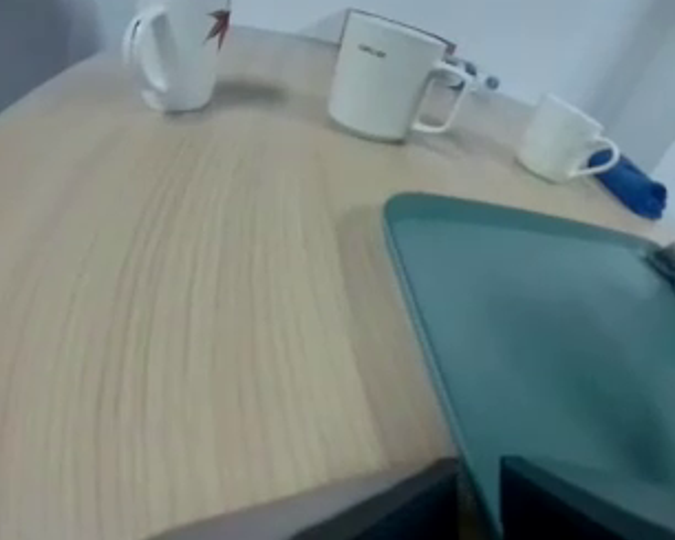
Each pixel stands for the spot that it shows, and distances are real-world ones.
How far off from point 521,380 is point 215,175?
0.209 metres

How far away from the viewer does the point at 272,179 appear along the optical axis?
0.720 feet

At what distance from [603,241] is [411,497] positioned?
29.7 centimetres

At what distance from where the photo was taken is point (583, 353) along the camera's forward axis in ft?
0.463

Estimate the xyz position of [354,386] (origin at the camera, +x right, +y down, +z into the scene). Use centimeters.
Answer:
(0.5, 4.3, 12.1)

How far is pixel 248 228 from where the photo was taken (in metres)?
0.180

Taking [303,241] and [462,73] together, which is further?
[462,73]

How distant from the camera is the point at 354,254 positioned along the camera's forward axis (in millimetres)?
178

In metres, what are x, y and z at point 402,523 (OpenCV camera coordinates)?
(0.011, 0.061, 0.067)

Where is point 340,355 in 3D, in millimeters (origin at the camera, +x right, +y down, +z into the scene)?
(0, 33, 130)

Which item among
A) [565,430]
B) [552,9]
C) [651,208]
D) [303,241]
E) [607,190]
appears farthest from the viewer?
[552,9]

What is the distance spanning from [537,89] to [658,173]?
48.6cm

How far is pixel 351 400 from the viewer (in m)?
0.117

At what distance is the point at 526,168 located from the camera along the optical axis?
352 mm

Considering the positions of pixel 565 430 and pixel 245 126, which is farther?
pixel 245 126

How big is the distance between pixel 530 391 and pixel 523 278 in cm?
8.2

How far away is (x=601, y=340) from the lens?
0.487 feet

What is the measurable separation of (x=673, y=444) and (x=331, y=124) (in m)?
0.358

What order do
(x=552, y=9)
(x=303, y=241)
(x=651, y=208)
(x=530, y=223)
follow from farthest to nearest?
1. (x=552, y=9)
2. (x=651, y=208)
3. (x=530, y=223)
4. (x=303, y=241)

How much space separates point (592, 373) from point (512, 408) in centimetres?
5.7

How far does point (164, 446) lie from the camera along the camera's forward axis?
97mm

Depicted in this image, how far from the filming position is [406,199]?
0.208 metres
